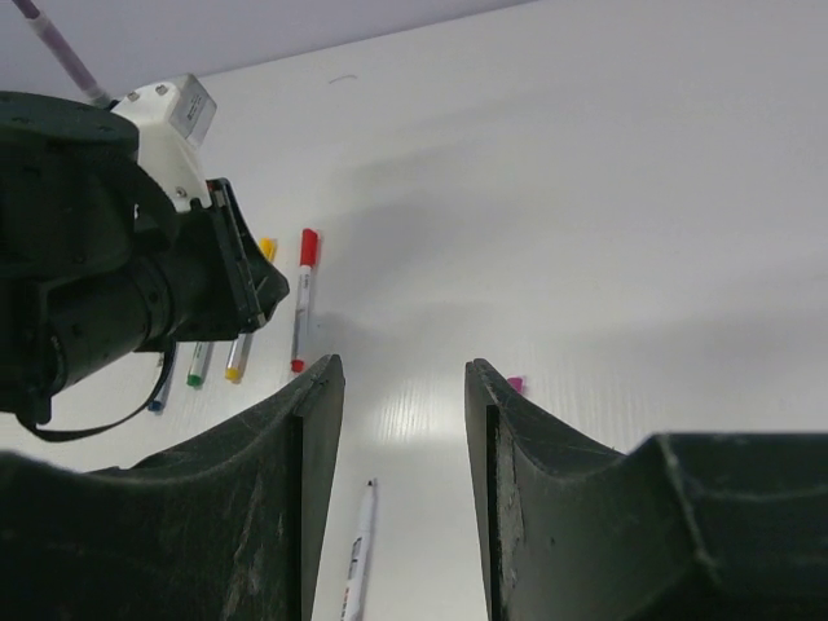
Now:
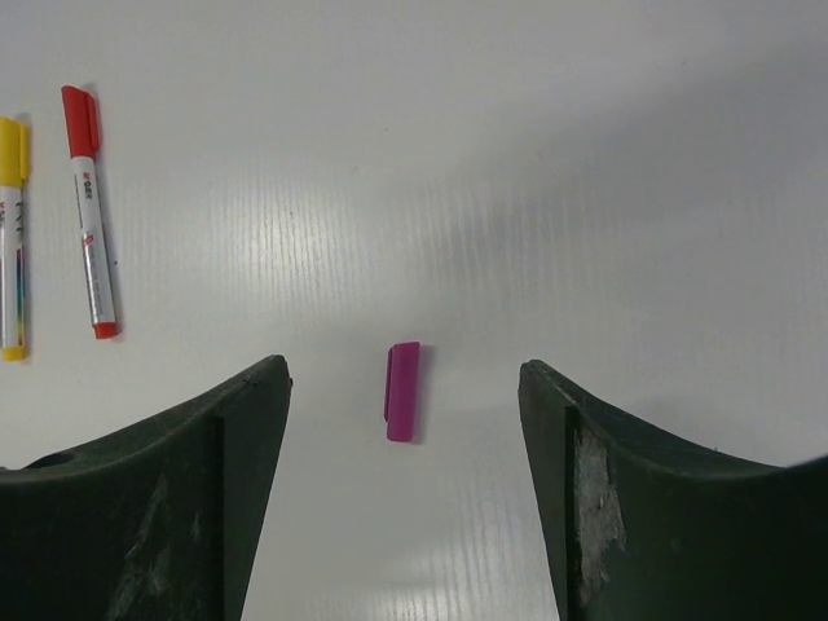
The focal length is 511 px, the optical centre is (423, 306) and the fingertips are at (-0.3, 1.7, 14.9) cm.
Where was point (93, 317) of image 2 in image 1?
[293, 356]
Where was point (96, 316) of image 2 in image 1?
[294, 356]
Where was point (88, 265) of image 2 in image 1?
[297, 325]
